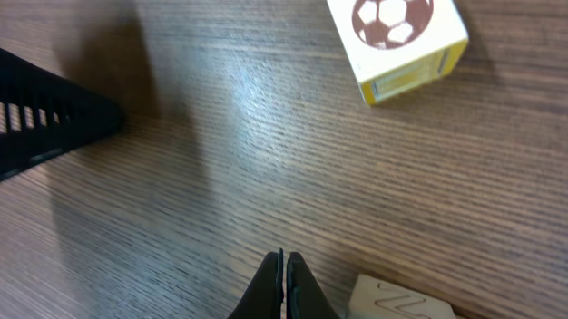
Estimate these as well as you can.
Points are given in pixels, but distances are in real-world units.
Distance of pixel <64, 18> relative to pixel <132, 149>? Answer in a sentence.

Taking depth into account, pixel <132, 149> and pixel <64, 18> are 103 mm apart.

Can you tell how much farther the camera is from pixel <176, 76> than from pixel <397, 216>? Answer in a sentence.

Behind pixel <397, 216>, at a greater camera distance, sits pixel <176, 76>, by 39 mm.

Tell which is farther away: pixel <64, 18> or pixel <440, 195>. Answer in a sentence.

In terms of distance to the camera, between pixel <64, 18> and pixel <440, 195> the larger belongs to pixel <64, 18>.

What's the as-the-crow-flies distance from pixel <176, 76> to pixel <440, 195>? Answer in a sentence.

distance from pixel <176, 76> to pixel <440, 195> is roughly 127 mm

